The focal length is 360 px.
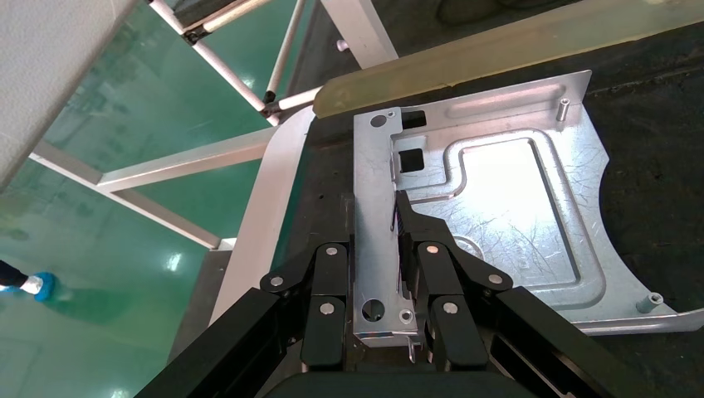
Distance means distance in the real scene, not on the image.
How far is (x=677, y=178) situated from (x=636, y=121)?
33mm

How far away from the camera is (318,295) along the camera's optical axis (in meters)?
0.10

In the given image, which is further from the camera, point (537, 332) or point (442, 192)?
point (442, 192)

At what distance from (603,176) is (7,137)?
0.21 meters

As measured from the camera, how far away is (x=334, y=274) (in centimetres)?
11.1

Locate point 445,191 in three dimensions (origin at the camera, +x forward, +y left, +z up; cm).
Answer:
(18.8, -4.8, 0.6)

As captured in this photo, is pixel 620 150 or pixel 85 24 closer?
pixel 85 24

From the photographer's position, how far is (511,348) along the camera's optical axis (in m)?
0.10

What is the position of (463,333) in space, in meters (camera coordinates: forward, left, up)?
(0.086, -0.026, -0.031)

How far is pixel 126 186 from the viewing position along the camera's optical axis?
0.73 meters

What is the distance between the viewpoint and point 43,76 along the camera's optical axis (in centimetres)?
10.3

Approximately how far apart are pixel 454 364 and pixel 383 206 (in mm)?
90

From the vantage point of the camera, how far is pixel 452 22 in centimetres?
87.6

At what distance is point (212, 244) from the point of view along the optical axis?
2.957 ft

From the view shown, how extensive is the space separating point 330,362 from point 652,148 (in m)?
0.17

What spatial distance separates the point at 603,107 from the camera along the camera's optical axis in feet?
0.57

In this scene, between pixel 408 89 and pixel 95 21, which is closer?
pixel 95 21

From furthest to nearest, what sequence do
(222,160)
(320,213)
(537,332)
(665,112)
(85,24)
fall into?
(222,160) → (320,213) → (665,112) → (85,24) → (537,332)

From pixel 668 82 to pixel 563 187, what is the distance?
0.07 metres

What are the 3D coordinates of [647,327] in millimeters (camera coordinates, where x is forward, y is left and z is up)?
(128, -105, -44)

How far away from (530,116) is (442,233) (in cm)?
10.4

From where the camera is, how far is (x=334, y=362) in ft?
0.26

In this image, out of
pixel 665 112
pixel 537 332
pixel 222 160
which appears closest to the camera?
pixel 537 332
